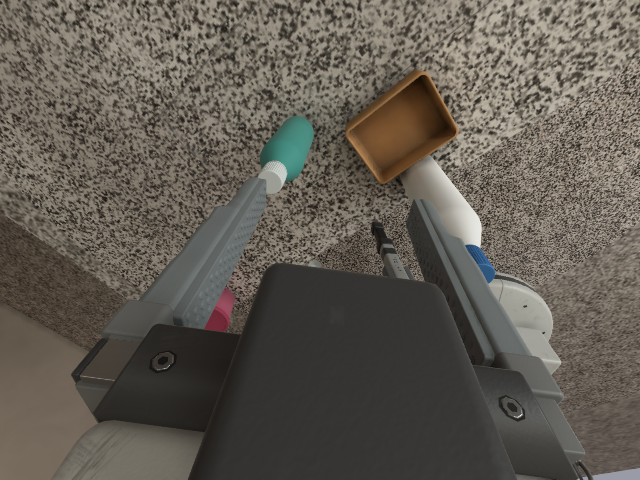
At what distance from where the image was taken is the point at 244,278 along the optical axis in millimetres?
710

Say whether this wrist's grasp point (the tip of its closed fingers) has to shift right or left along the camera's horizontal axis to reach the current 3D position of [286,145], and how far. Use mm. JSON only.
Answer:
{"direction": "left", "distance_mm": 50}

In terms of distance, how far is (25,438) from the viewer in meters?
1.810

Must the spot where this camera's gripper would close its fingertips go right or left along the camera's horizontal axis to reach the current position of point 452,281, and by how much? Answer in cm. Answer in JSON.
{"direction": "right", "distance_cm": 3.7}

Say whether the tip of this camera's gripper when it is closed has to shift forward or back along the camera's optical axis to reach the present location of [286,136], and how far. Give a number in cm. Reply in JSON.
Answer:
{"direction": "forward", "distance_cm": 20.6}

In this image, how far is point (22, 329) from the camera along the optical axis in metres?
2.048

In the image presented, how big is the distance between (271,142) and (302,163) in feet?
0.148

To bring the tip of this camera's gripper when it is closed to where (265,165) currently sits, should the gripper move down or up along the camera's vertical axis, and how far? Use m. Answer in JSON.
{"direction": "up", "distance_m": 0.062}

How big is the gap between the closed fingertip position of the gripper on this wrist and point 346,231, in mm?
452

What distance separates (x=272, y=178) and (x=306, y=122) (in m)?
0.201

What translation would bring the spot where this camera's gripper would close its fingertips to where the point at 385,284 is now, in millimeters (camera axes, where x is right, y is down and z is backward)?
(1, 29, 118)

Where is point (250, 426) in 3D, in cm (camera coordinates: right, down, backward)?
(-0.7, 1.8, -2.9)

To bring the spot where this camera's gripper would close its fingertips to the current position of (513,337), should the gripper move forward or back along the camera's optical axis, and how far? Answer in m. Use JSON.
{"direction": "back", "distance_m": 0.082}

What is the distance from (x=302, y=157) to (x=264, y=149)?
4.7 cm

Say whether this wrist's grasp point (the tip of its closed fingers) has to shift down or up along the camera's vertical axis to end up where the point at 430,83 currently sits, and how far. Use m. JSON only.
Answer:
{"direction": "up", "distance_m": 0.197}

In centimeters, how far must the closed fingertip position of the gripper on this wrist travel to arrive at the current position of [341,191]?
40.9

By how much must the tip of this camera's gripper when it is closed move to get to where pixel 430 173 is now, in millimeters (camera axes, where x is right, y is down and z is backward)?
(150, -75, -262)

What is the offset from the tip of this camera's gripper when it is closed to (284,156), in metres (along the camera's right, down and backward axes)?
(-0.052, -0.076, -0.179)

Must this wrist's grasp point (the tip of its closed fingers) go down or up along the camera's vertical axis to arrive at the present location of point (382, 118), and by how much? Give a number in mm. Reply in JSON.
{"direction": "up", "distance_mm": 180}

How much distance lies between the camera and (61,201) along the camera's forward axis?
629mm
